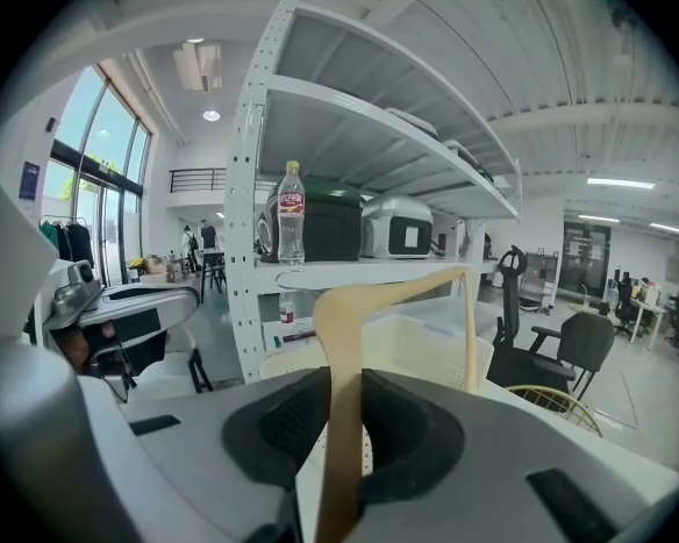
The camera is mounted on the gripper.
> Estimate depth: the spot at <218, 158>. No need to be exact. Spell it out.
four hundred thirty-eight centimetres
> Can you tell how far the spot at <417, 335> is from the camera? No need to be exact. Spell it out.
thirty-nine centimetres
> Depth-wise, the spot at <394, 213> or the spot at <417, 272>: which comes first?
the spot at <417, 272>
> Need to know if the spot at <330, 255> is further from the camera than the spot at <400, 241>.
no
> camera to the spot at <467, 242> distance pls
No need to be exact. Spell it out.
one hundred fifty-seven centimetres
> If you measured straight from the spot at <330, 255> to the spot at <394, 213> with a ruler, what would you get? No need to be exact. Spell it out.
thirty centimetres
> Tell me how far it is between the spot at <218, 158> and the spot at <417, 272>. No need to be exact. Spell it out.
six hundred fifty-nine centimetres
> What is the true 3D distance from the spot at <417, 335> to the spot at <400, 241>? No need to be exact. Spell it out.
thirty-eight centimetres
